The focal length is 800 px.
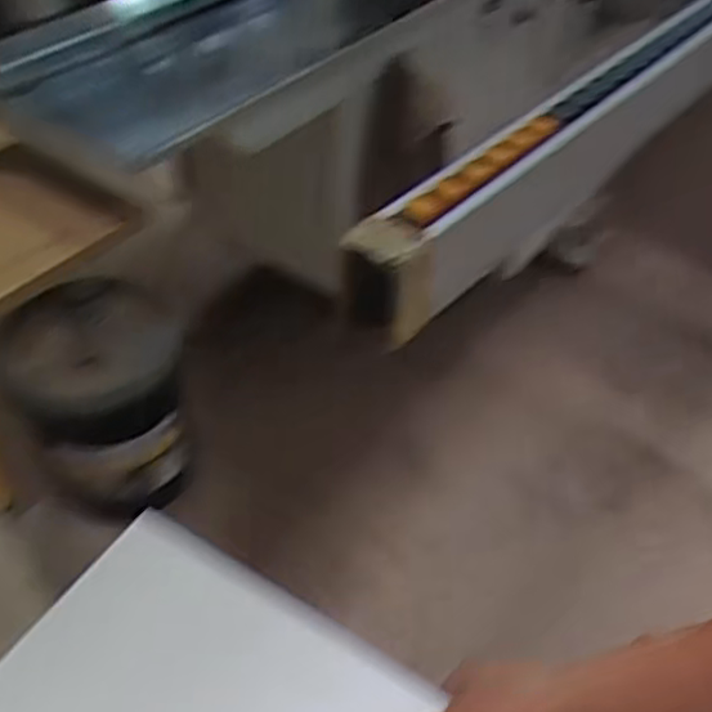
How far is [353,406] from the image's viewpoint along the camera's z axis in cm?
184.5

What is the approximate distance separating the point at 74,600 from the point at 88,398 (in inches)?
31.92

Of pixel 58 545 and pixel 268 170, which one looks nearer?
pixel 268 170

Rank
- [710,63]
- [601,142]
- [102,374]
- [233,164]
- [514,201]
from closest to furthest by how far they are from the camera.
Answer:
[514,201]
[601,142]
[710,63]
[233,164]
[102,374]

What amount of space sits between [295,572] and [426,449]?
0.394 m

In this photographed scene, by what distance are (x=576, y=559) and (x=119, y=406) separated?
91.0cm

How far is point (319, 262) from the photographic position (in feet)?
4.548

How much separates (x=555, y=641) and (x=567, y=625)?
38 mm

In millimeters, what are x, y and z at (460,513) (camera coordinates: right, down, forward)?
(225, 338, 1708)

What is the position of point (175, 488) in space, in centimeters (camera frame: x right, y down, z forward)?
(-35.6, 26.4, 161.3)

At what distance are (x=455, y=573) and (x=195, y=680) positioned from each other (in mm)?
1021

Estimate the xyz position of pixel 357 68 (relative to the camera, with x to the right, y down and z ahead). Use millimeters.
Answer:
(2, -316, 897)

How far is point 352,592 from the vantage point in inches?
63.45

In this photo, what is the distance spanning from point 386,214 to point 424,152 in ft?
1.924

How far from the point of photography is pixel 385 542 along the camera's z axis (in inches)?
65.84

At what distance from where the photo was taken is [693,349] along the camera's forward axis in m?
1.916

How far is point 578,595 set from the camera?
150.1 centimetres

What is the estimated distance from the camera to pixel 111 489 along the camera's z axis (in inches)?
60.03

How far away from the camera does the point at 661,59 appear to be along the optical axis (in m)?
0.858

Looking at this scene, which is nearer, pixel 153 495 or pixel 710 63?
pixel 710 63

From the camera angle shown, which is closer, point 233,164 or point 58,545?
point 233,164

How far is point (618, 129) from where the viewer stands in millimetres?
839

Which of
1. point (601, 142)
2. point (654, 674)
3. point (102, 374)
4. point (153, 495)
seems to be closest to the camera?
point (654, 674)
